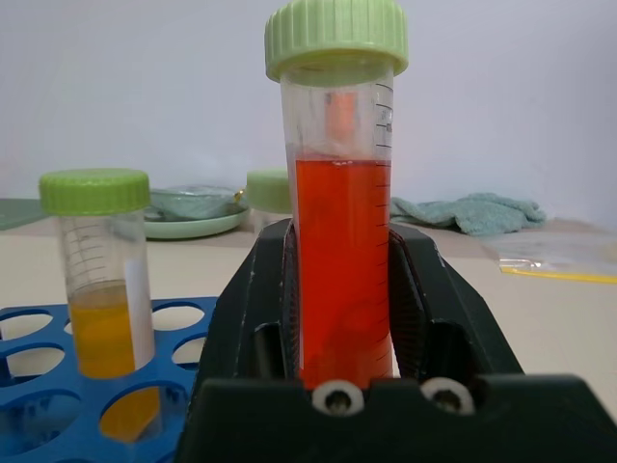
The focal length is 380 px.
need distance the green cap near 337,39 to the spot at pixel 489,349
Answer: Roughly 6.1 cm in a straight line.
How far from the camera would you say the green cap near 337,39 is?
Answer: 7.1 cm, roughly.
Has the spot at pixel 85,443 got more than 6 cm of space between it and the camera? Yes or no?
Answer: yes
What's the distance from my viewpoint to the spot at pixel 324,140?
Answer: Looks like 8.1 cm.
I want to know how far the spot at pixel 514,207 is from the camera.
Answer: 62.8 cm, roughly.
